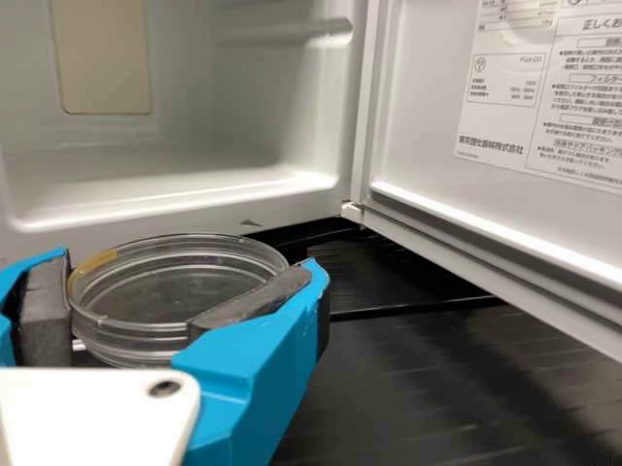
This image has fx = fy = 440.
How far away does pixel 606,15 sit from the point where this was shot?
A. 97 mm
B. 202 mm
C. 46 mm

B

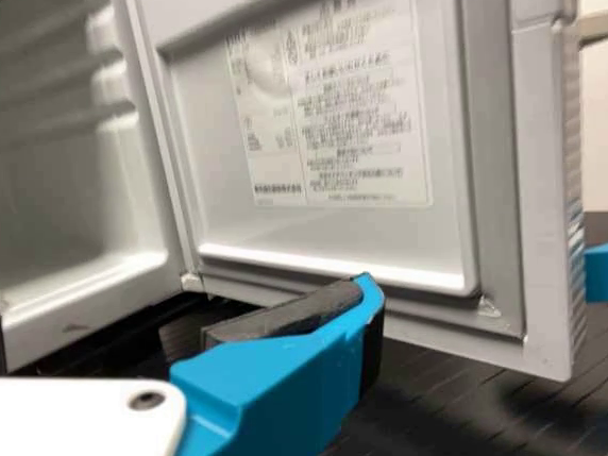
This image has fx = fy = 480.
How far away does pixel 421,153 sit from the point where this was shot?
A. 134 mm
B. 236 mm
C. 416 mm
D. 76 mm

B

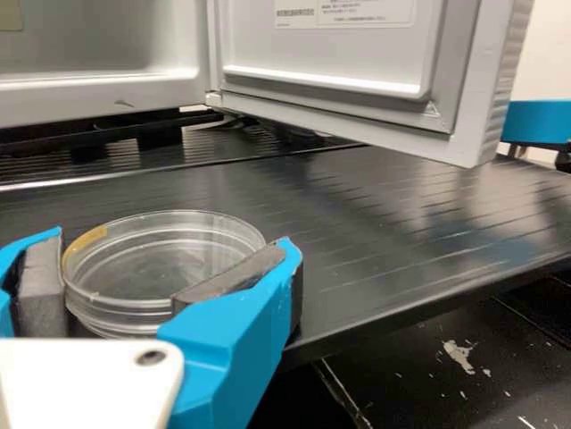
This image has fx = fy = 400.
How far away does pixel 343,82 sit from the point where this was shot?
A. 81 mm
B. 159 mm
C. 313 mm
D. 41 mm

C

